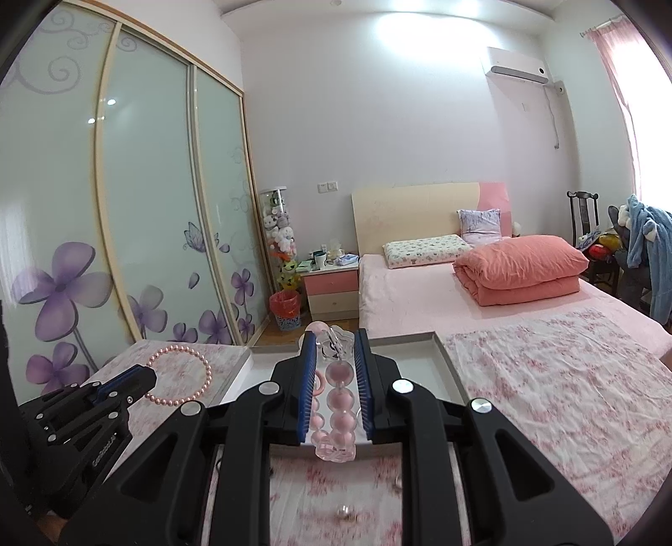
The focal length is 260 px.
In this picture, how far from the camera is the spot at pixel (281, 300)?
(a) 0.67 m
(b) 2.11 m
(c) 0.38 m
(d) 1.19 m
b
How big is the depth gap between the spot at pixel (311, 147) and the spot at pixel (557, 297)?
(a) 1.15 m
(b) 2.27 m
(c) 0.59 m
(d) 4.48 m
a
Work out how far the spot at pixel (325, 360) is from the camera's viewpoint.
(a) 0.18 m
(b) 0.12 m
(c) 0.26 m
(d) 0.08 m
b
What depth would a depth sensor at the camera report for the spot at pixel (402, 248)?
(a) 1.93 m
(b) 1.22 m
a
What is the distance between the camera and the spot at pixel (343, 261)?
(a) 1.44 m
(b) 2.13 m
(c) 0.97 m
b
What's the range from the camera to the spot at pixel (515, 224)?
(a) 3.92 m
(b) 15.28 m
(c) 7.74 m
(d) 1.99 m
d
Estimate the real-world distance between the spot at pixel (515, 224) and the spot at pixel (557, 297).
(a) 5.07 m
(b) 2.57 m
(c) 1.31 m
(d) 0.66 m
c
